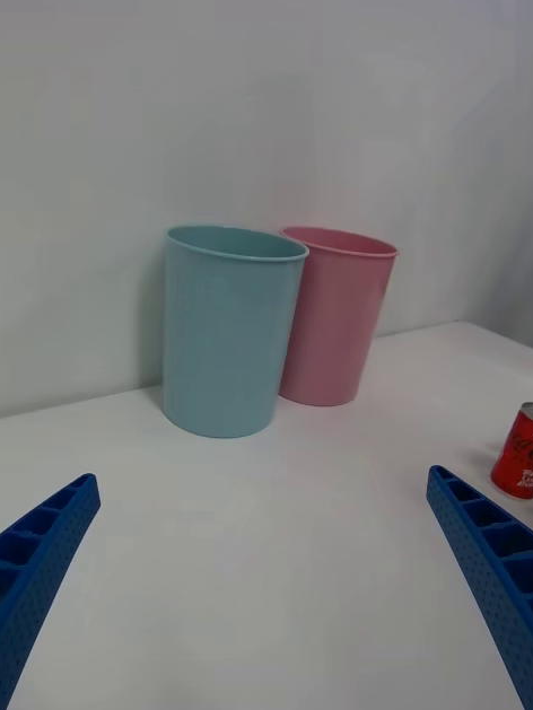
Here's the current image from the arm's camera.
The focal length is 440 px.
The z-distance from the camera to the surface at (262, 682) is 281 mm.
The z-distance from the camera to the surface at (439, 654) is 318 mm.
The z-distance from the camera to the surface at (436, 596) is 362 mm.
The z-distance from the camera to the surface at (256, 585) is 346 mm.
The z-distance from the camera to the surface at (62, 270) is 490 mm.
The z-distance from the camera to the surface at (395, 645) is 318 mm.
